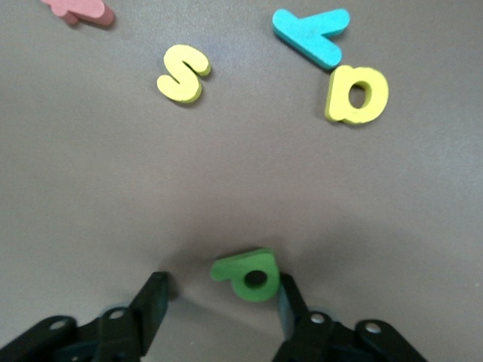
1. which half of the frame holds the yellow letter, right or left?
right
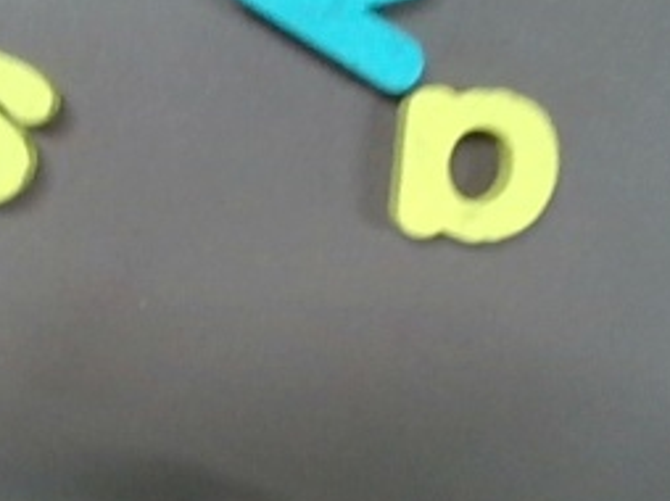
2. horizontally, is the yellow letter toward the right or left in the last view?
right
